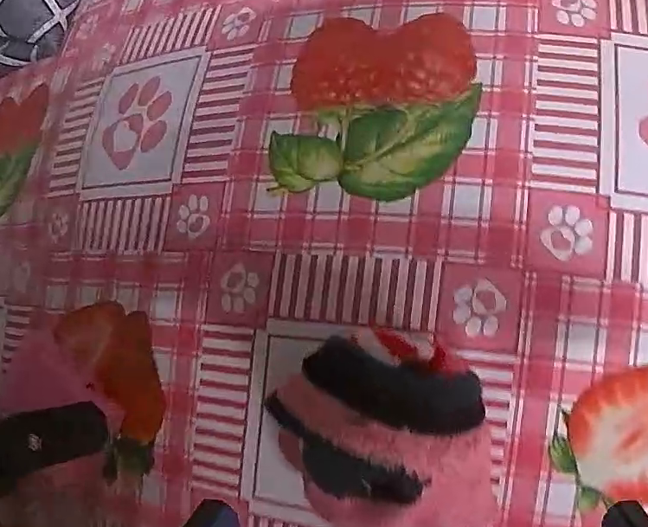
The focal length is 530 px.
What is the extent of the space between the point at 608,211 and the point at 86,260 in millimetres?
228

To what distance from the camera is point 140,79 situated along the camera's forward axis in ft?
0.84

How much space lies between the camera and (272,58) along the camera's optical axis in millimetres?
226

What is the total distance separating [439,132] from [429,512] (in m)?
0.13

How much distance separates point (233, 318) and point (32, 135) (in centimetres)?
19.3

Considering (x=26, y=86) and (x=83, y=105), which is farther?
(x=26, y=86)

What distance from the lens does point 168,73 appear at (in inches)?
9.77

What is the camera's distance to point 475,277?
177mm

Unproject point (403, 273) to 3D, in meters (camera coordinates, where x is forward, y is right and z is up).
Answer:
(0.186, 0.028, -0.004)

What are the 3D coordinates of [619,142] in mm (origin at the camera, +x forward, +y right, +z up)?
(167, 102, 48)

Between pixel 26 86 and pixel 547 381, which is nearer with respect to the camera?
pixel 547 381

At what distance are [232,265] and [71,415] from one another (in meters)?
0.09

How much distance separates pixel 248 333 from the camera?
0.20m

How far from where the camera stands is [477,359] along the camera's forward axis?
171mm

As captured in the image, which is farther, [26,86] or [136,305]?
[26,86]

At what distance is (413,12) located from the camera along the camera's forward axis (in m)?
0.21

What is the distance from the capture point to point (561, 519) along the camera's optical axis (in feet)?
0.49
